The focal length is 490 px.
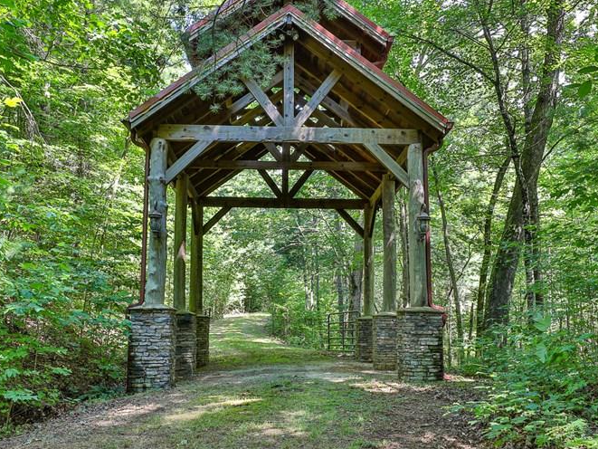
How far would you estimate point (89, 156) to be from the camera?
1054 cm

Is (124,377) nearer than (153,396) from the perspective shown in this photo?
No

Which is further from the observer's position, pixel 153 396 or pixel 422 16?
pixel 422 16

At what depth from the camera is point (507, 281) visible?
9566 mm

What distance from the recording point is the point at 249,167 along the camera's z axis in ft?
32.7

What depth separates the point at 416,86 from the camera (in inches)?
429

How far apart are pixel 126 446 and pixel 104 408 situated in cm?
189

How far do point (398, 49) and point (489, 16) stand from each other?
2.75m

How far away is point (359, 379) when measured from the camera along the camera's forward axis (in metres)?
7.92

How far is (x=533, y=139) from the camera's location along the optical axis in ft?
29.7

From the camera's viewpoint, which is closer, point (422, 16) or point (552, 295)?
point (552, 295)

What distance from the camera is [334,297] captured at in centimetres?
2483

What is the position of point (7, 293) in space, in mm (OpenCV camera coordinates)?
(-3407, 809, 5766)

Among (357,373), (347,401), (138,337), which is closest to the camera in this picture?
(347,401)

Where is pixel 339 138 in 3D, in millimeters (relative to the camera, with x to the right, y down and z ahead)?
(668, -1414, 7973)

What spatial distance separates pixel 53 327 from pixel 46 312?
1.87m

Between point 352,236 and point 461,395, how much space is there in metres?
10.7

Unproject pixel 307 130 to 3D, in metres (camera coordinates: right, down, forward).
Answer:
(0.13, -1.52, 7.89)

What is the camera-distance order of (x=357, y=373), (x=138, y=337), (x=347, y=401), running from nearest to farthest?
(x=347, y=401) < (x=138, y=337) < (x=357, y=373)

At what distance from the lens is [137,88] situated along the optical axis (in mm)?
8710

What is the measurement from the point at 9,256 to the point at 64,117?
4.72 m

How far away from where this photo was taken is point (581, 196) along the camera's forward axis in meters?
5.80

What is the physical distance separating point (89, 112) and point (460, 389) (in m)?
8.66
